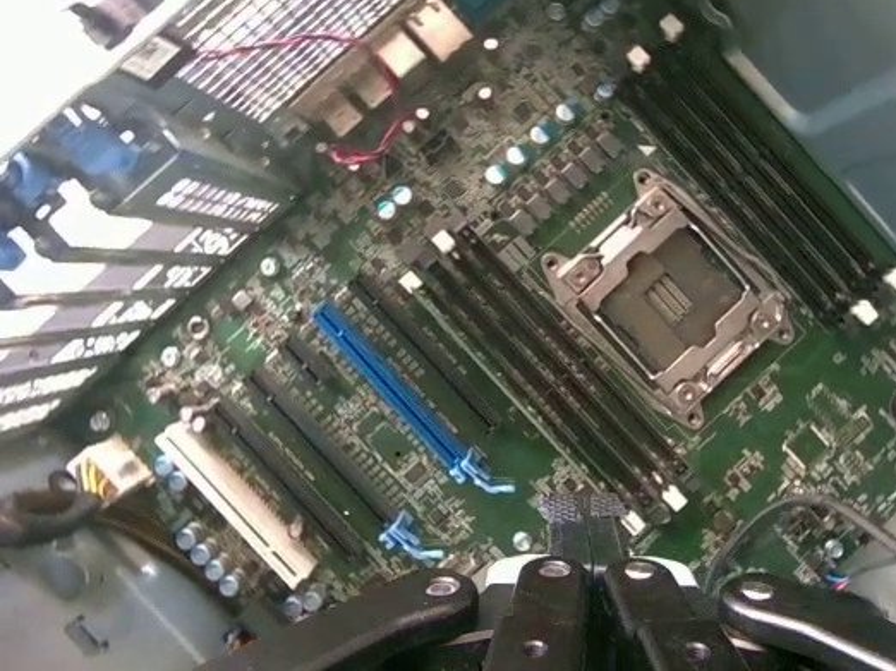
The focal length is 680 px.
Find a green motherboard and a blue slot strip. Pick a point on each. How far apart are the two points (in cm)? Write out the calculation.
Green motherboard: at (436, 246), depth ≈ 28.9 cm
Blue slot strip: at (464, 460), depth ≈ 29.0 cm
Offset across the image ≈ 9.3 cm
Depth offset = 29.0 - 28.9 = 0.1 cm
Distance = √(offset across the image² + depth offset²) = √(9.3² + 0.1²) = 9.3 cm
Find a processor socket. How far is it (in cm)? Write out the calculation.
Pixel: (665, 292)
Opposite edges: (607, 226), (737, 366)
Apparent size = √((737 - 607)² + (366 - 226)²) = 191 px
Real size ≈ 8.5 cm
Distance from the camera = focal length × real size / apparent size = 680 × 8.5 / 191 = 30.3 cm
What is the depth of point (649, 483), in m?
0.301
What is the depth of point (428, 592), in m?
0.091
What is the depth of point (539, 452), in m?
0.304
